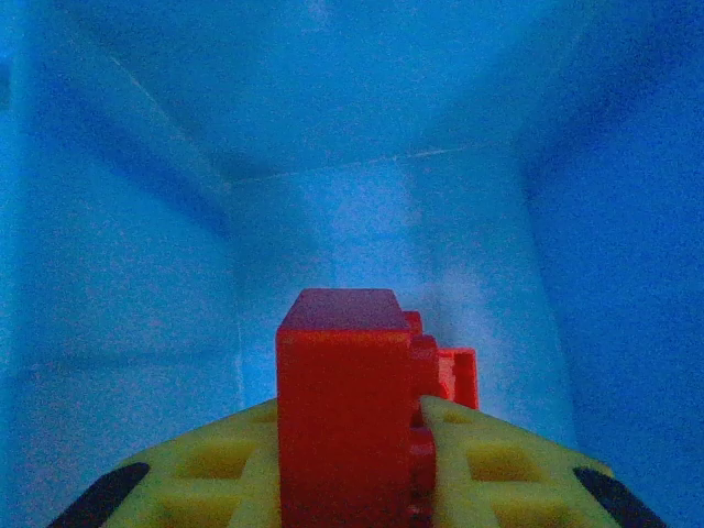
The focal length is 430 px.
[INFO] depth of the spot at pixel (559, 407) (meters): 0.162
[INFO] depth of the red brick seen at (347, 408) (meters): 0.059
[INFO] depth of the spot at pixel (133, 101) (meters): 0.115
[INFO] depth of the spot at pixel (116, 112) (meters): 0.107
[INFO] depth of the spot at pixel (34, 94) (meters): 0.083
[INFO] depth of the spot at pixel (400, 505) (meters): 0.061
